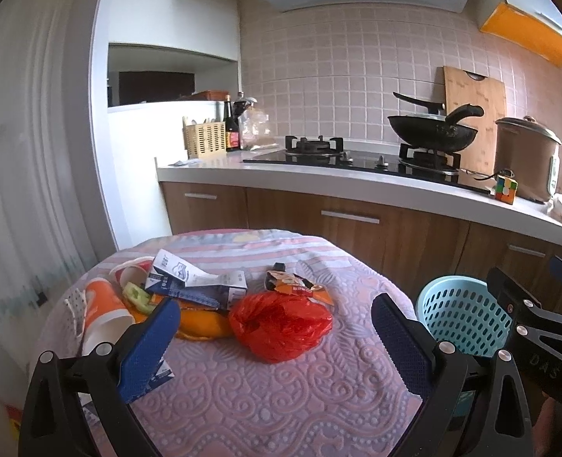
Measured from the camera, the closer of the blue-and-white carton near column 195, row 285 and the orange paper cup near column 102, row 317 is the orange paper cup.
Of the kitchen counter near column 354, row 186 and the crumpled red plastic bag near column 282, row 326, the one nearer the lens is the crumpled red plastic bag.
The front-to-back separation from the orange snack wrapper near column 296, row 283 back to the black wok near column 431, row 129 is 9.5 inches.
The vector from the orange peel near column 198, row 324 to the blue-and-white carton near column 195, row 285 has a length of 2.0 inches.
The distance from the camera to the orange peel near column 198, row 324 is 10.0 inches.
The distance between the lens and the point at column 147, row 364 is 2.8 inches.
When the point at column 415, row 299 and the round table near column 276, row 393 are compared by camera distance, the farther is the point at column 415, row 299.
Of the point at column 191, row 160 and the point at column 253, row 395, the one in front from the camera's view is the point at column 253, row 395.
